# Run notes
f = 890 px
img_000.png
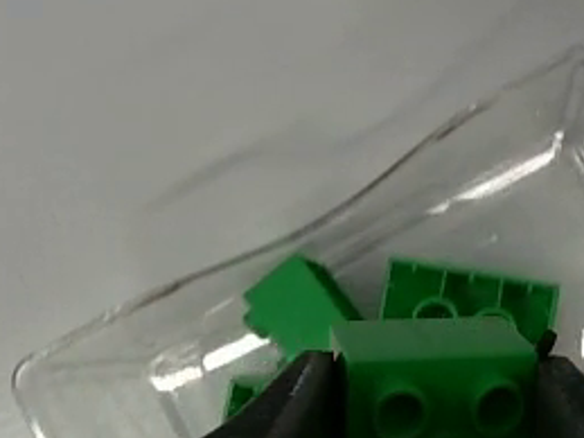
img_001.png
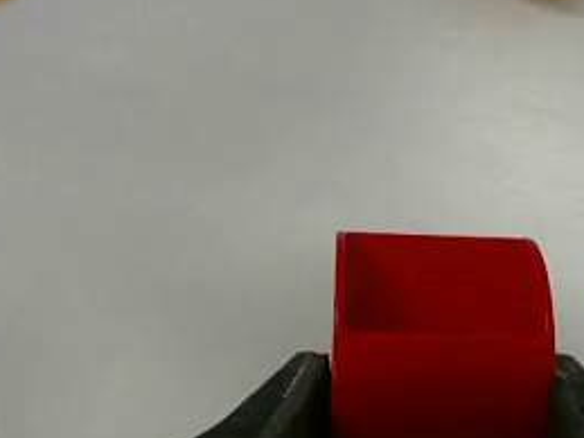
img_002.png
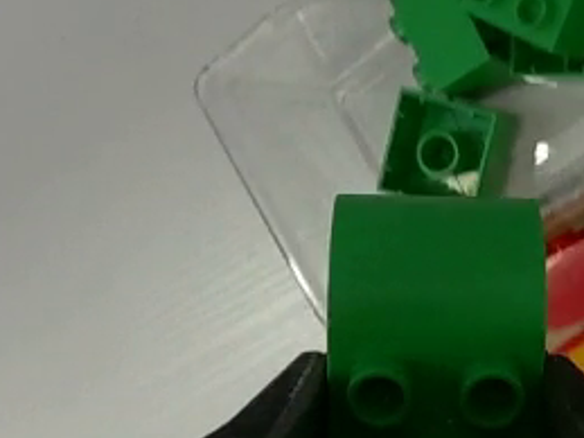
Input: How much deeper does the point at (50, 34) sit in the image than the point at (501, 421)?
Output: The point at (50, 34) sits 24.4 cm further back.
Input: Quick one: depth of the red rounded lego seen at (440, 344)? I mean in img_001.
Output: It's roughly 12.8 cm from the lens.
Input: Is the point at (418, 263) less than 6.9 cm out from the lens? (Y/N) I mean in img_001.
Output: N
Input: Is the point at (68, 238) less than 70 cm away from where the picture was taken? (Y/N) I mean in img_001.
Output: Y
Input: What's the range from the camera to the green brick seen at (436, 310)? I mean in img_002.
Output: Its depth is about 12.4 cm.
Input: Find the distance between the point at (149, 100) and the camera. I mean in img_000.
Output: Depth: 29.4 cm.
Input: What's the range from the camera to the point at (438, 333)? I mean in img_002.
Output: That's 12.5 cm.
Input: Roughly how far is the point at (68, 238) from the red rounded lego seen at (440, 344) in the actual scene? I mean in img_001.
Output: Somewhere around 39.4 cm.
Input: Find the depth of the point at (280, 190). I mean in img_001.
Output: Maybe 42.9 cm.
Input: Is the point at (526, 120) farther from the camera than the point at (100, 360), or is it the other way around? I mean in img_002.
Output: The point at (100, 360) lies farther out.
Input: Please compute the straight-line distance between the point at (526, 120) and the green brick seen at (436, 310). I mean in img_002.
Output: Around 15.3 cm.
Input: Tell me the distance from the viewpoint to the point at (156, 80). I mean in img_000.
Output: Estimated at 29.5 cm.
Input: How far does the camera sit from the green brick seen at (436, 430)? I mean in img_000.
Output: It's about 13.1 cm away.
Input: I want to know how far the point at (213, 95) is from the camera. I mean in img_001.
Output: That's 46.6 cm.
